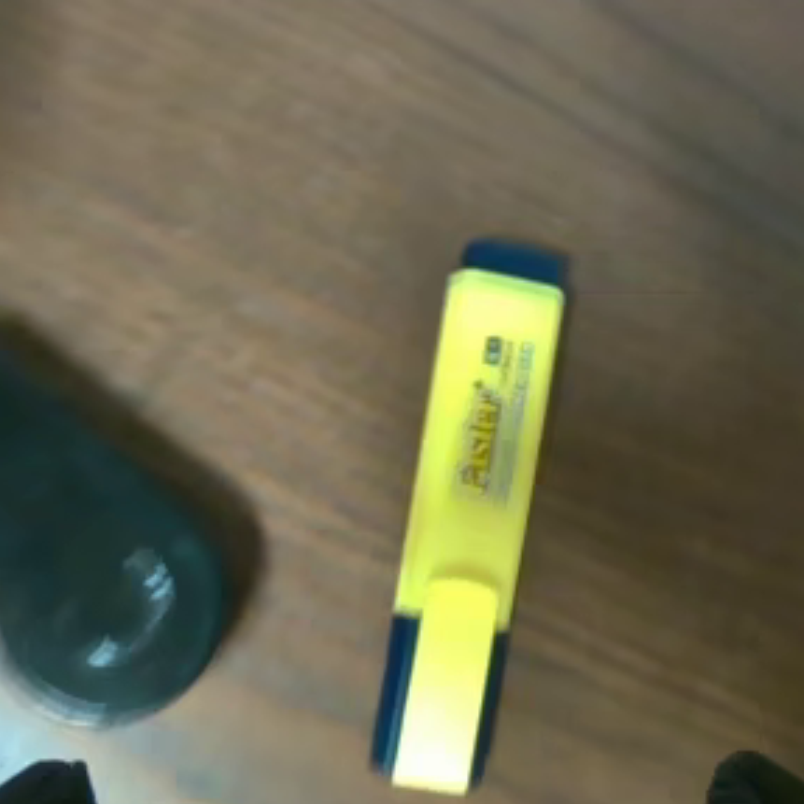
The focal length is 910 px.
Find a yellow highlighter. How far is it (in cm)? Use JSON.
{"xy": [502, 301], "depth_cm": 19.6}
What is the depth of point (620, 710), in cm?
20.5
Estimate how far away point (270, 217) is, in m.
0.205
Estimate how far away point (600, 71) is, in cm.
21.7
